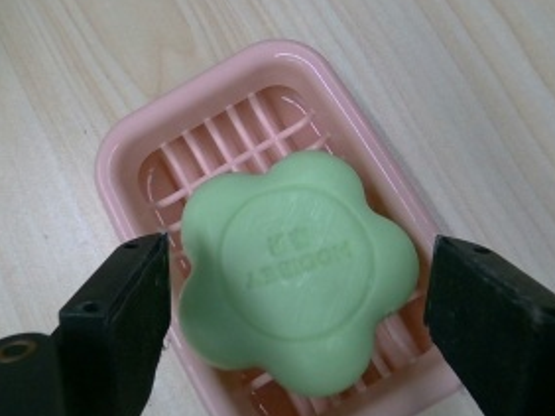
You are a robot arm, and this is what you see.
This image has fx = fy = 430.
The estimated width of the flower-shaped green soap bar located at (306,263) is 5.5 centimeters.
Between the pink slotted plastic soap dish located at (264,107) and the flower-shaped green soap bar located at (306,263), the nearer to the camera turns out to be the flower-shaped green soap bar.
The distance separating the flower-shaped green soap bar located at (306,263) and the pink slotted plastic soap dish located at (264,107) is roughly 6.1 centimeters.
